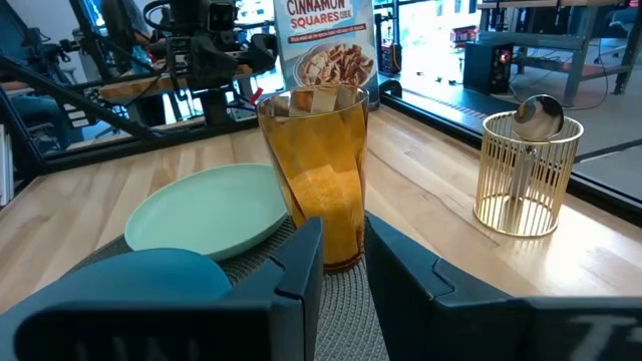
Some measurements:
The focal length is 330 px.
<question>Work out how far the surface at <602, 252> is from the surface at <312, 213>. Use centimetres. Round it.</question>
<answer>27</answer>
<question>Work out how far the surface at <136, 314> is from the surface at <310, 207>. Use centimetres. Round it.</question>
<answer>22</answer>
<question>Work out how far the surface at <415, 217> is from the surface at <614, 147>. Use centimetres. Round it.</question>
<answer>282</answer>
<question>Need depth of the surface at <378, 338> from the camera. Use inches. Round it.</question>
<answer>10</answer>
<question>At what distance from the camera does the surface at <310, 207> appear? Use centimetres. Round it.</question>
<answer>25</answer>
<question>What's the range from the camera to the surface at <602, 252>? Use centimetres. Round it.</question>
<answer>30</answer>
